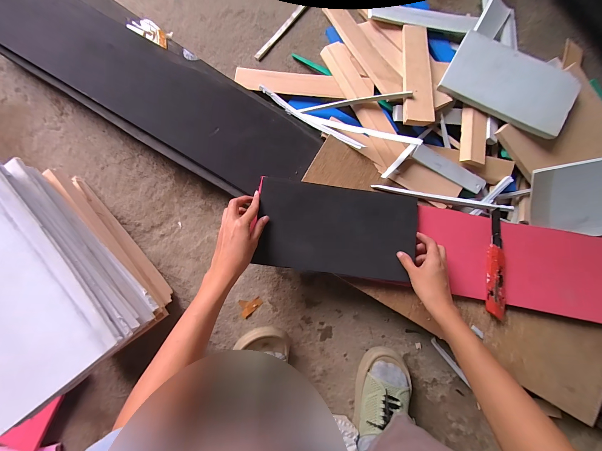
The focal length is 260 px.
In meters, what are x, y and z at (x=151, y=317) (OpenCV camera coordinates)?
(-0.210, 0.130, 0.360)

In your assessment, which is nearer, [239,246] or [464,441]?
[239,246]

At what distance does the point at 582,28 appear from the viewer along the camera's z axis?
2.136 feet

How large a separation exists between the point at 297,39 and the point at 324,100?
0.569 feet

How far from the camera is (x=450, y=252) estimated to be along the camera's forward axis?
528 millimetres

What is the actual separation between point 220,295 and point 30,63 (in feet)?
1.781

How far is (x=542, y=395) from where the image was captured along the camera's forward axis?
0.485 meters

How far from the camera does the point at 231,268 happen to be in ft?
1.196

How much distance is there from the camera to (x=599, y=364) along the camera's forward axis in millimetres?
488

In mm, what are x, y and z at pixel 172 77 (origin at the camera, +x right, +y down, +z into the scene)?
(-233, -268, 466)

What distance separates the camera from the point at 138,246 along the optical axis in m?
0.497

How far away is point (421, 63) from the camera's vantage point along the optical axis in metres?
0.511

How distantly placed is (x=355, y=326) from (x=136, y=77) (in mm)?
635

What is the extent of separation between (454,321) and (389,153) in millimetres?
310

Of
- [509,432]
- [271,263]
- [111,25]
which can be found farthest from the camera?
[111,25]

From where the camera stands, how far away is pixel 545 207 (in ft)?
1.629

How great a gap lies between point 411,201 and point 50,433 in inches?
30.16

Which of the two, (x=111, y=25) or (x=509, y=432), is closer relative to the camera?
(x=509, y=432)

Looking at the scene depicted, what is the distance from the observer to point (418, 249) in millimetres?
458

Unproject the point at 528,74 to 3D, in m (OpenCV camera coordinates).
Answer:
(0.436, -0.289, 0.491)

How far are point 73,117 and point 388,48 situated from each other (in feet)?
2.207

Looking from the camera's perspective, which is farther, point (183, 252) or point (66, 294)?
point (183, 252)

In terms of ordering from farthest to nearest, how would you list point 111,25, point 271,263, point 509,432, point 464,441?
point 464,441, point 111,25, point 271,263, point 509,432
